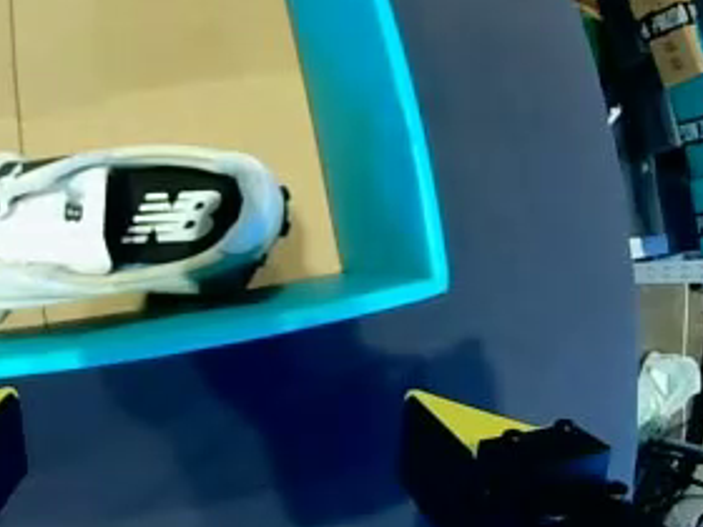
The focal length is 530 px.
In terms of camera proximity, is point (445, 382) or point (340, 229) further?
point (445, 382)

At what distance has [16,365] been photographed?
18.8cm

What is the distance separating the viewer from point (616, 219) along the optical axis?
1.599 ft

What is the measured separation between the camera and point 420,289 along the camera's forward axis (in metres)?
0.252

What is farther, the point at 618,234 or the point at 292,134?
the point at 618,234

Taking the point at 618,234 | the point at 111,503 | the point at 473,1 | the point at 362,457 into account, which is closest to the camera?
the point at 111,503

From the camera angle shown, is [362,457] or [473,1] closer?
[362,457]

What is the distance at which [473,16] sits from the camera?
1.422 ft

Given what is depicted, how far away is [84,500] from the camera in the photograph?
0.322m

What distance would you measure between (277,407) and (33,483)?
0.188 metres

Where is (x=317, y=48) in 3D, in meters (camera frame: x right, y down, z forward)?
(-0.019, -0.144, 0.337)

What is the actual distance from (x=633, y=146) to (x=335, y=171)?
121.0cm

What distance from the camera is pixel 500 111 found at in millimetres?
439

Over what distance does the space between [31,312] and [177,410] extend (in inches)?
4.81

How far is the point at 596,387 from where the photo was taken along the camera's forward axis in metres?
0.478

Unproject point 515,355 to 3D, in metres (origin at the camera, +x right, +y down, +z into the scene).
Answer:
(0.145, 0.080, 0.441)

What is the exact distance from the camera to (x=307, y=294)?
0.278m

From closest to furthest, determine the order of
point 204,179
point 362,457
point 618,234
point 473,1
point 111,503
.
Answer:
point 204,179
point 111,503
point 362,457
point 473,1
point 618,234

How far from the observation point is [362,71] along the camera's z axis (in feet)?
0.926

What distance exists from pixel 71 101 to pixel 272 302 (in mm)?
205

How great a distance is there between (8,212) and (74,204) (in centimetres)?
4.0

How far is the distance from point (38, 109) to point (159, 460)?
0.266 meters

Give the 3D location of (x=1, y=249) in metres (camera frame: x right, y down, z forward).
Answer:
(-0.174, -0.004, 0.224)
